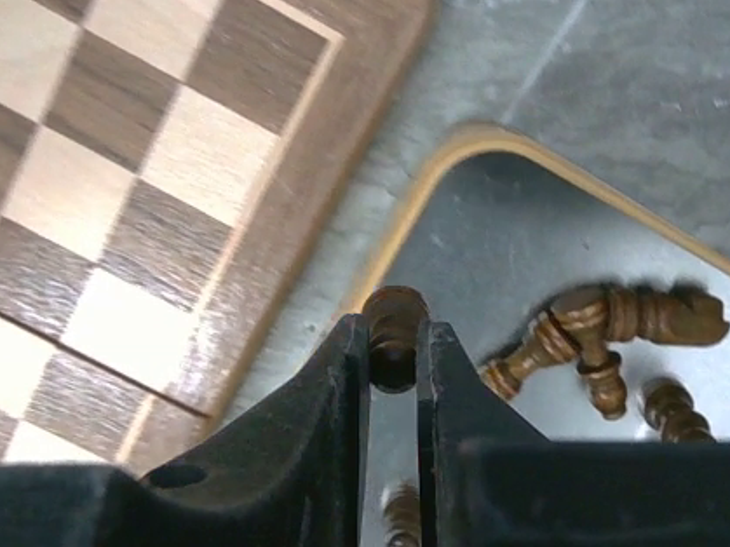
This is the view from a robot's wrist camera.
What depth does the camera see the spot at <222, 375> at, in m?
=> The spot at <222, 375> sits about 0.235 meters away.
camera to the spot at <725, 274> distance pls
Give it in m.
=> Somewhere near 0.236 meters.
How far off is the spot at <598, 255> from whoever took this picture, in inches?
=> 9.3 inches.
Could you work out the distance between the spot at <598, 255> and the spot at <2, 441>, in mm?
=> About 196 millimeters, straight-line.
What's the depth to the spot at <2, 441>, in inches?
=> Roughly 9.7 inches.
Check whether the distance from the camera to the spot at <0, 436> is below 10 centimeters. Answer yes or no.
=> No.
